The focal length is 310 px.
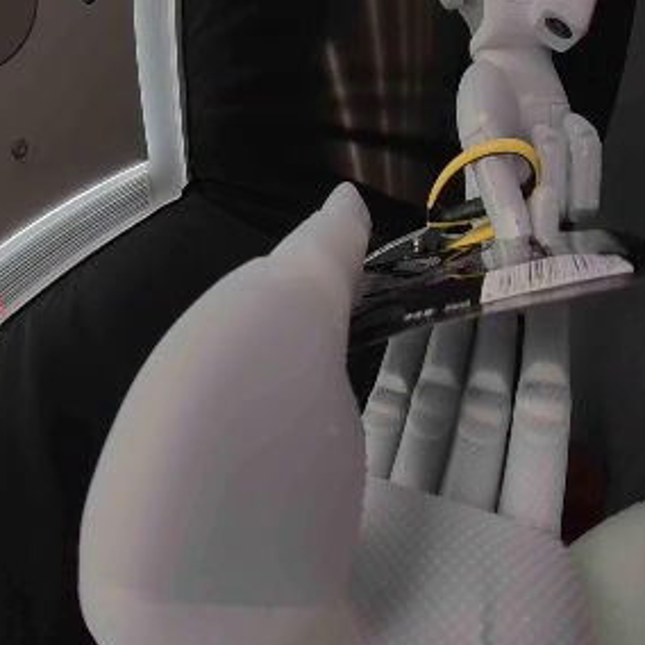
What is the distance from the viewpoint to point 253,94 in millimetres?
1101

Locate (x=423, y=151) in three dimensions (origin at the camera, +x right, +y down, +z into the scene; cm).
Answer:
(32.8, -44.6, 92.1)

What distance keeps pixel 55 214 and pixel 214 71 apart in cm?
82.4

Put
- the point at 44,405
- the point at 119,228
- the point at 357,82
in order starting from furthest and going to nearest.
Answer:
the point at 119,228, the point at 357,82, the point at 44,405

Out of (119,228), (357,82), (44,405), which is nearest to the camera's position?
(44,405)

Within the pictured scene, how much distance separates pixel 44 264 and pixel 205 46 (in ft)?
3.280

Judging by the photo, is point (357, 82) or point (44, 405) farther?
point (357, 82)

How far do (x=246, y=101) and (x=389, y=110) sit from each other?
59.7 centimetres

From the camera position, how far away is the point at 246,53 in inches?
40.22

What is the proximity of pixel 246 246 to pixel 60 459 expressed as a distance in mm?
889

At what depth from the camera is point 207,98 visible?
3.952ft

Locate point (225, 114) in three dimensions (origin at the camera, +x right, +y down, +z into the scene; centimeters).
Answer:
(-42.1, -73.0, 120.8)

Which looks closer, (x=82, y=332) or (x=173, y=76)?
(x=82, y=332)

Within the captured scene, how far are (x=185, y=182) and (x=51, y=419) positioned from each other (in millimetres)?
1143

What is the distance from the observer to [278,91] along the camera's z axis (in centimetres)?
104.9

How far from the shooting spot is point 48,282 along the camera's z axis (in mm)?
1000

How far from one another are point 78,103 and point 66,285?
1.947 ft

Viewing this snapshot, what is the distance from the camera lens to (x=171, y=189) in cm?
143.1

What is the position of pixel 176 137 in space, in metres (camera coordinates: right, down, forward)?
(-0.717, -0.729, 1.324)

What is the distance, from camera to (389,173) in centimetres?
101.7

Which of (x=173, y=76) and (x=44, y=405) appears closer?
(x=44, y=405)

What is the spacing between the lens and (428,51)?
0.760m

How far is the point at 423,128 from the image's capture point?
0.883 m
